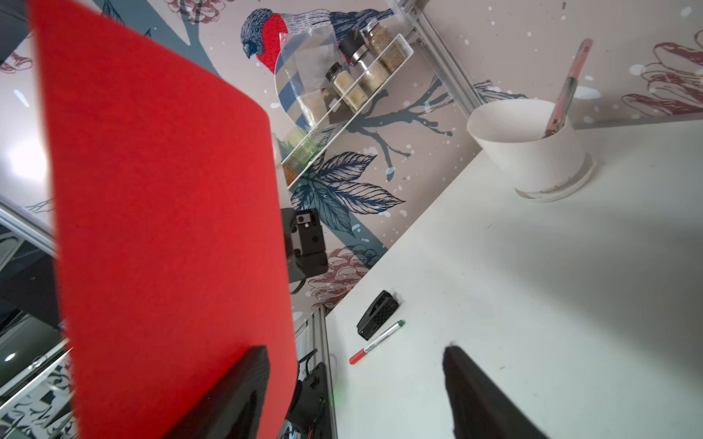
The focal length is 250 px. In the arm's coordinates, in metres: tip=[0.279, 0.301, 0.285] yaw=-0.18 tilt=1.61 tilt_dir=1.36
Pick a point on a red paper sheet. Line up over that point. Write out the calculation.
Red paper sheet: pixel (186, 224)
Spot straight below the gripper: (354, 357)
Error right in the picture ~ -0.004 m
Error up in the picture ~ -0.001 m
Picture right, in the arm's axes = (cos(yaw), sin(yaw)) = (cos(-0.18), sin(-0.18)) = (0.984, -0.179)
Picture up, in the arm's axes = (-sin(yaw), cos(yaw)) = (0.179, 0.984)
Move = error right * picture right + error up * picture up = -0.004 * (0.984, -0.179) + (-0.001) * (0.179, 0.984) = (-0.004, 0.000) m
New position = tip + move = (0.279, 0.301) + (-0.004, 0.000) = (0.275, 0.301) m
Distance to move = sqrt((-0.004)**2 + 0.000**2) = 0.004 m
Lined up already (within 0.02 m)? 0.004 < 0.02, so yes
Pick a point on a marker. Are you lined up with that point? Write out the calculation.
Marker: pixel (394, 328)
Spot straight below the gripper: (354, 357)
Error right in the picture ~ -0.139 m, after correcting for the viewing angle (in raw pixels, the point is right of the landing spot)
Error up in the picture ~ 0.302 m
Picture right, in the arm's axes = (cos(yaw), sin(yaw)) = (cos(-0.18), sin(-0.18)) = (0.984, -0.179)
Picture up, in the arm's axes = (-sin(yaw), cos(yaw)) = (0.179, 0.984)
Move = error right * picture right + error up * picture up = -0.139 * (0.984, -0.179) + 0.302 * (0.179, 0.984) = (-0.083, 0.322) m
New position = tip + move = (0.279, 0.301) + (-0.083, 0.322) = (0.196, 0.623) m
Distance to move = sqrt((-0.083)**2 + 0.322**2) = 0.333 m
Lined up (within 0.02 m)? 0.333 >= 0.02, so no
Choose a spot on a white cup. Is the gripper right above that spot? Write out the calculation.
White cup: pixel (547, 165)
Spot straight below the gripper: (354, 357)
Error right in the picture ~ 0.229 m
Error up in the picture ~ 0.324 m
Picture right, in the arm's axes = (cos(yaw), sin(yaw)) = (cos(-0.18), sin(-0.18)) = (0.984, -0.179)
Picture up, in the arm's axes = (-sin(yaw), cos(yaw)) = (0.179, 0.984)
Move = error right * picture right + error up * picture up = 0.229 * (0.984, -0.179) + 0.324 * (0.179, 0.984) = (0.283, 0.278) m
New position = tip + move = (0.279, 0.301) + (0.283, 0.278) = (0.562, 0.579) m
Distance to move = sqrt(0.283**2 + 0.278**2) = 0.397 m
Lined up (within 0.02 m)? 0.397 >= 0.02, so no
